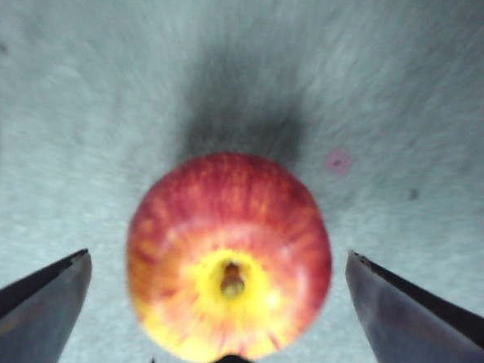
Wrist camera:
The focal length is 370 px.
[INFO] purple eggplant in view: No
[INFO] the apple @ x=229, y=255 depth from viewpoint: 11.2 centimetres
